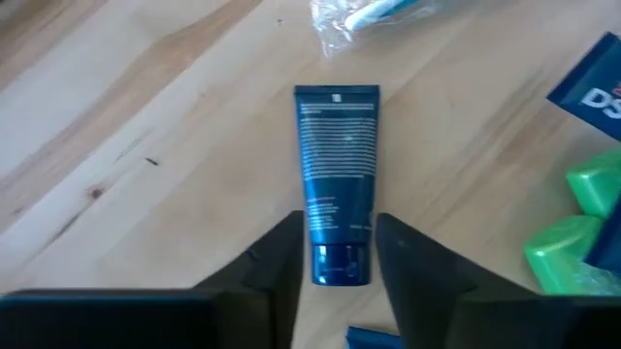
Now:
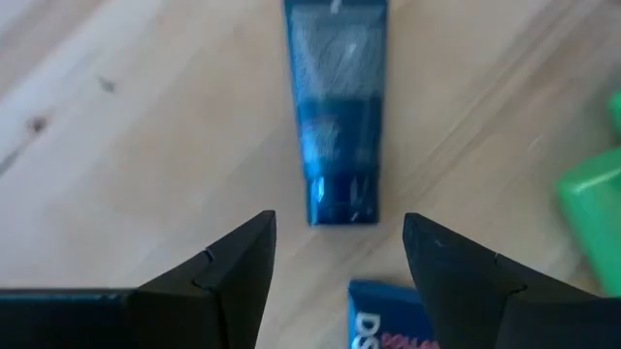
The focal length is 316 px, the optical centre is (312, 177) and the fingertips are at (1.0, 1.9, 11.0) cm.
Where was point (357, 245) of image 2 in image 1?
[352, 300]
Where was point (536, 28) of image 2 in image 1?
[503, 113]
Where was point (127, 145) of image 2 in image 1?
[166, 210]
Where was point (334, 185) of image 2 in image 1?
[333, 253]
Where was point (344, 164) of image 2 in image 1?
[341, 234]
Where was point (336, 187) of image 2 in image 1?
[334, 255]
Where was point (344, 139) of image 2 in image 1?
[341, 213]
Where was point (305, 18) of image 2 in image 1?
[312, 108]
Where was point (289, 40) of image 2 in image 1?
[299, 126]
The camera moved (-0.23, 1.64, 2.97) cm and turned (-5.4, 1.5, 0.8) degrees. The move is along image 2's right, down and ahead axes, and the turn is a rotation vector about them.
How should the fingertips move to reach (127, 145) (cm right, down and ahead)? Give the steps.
Match in image 1: (166, 210)
Lens distortion: small
With the camera's turn undone = (166, 210) rotated by (5.4, -1.5, -0.8) degrees = (157, 182)
Shift in y = 182 - 145 = 37 px
Pixels from centre = 182 - 177 = 5 px
Depth = (focal length * move down - pixels from centre * move ahead) / shift = (316 * 1.64 - 5 * 2.97) / 37 = (518.24 - 14.85) / 37 = 503.39 / 37 = 13.6 cm
Right of the camera = (x - centre x) * depth / focal length = (127 - 312) * 13.6 / 316 = -8.0 cm
Down from the camera = (y - centre y) * depth / focal length = (145 - 177) * 13.6 / 316 = -1.4 cm
Offset = (right, down, depth) - fingertips = (-8.0, -1.4, 13.6) - (1.0, 1.9, 11.0) = (-9.0, -3.3, 2.6) cm
Between the fingers? no
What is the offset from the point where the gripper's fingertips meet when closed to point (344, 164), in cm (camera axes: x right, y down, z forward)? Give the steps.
Match in image 1: (341, 234)
Lens distortion: small
With the camera's turn undone = (341, 234) rotated by (5.4, -1.5, -0.8) degrees = (333, 203)
Shift in y = 203 - 164 = 39 px
Pixels from centre = 203 - 177 = 26 px
Depth = (focal length * move down - pixels from centre * move ahead) / shift = (316 * 1.64 - 26 * 2.97) / 39 = (518.24 - 77.22) / 39 = 441.02 / 39 = 11.3 cm
Right of the camera = (x - centre x) * depth / focal length = (344 - 312) * 11.3 / 316 = 1.1 cm
Down from the camera = (y - centre y) * depth / focal length = (164 - 177) * 11.3 / 316 = -0.5 cm
Offset = (right, down, depth) - fingertips = (1.1, -0.5, 11.3) - (1.0, 1.9, 11.0) = (0.1, -2.4, 0.3) cm
Between the fingers? no
